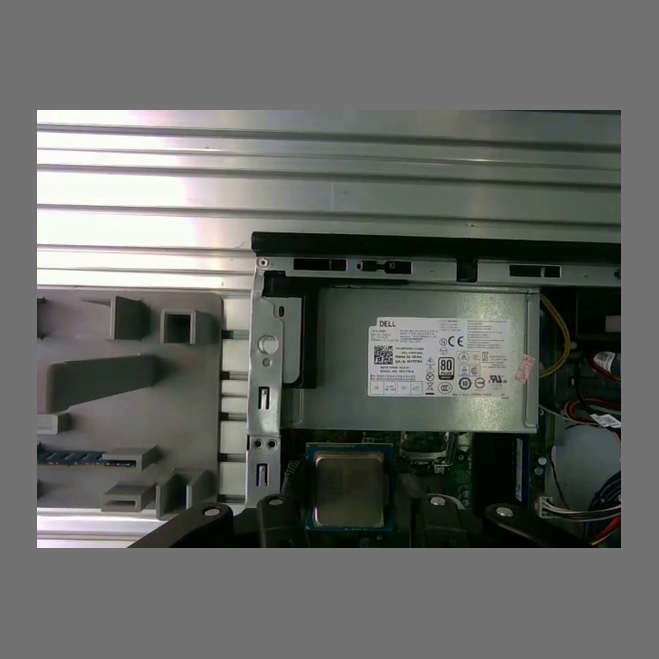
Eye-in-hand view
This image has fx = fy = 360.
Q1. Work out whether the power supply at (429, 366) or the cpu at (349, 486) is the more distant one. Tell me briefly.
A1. The power supply.

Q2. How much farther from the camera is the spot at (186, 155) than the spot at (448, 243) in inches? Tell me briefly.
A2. Depth difference is 6.8 in.

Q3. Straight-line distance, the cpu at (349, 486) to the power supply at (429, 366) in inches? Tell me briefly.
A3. Somewhere around 3.1 in.

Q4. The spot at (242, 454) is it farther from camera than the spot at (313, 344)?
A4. Yes.

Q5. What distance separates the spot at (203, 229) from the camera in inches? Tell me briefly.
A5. The spot at (203, 229) sits about 13.9 in away.

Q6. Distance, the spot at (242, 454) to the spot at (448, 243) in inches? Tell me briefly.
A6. Around 10.9 in.

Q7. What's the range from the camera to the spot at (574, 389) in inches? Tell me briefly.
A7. The spot at (574, 389) sits about 13.3 in away.

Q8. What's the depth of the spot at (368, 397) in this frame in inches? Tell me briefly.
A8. Close to 7.6 in.

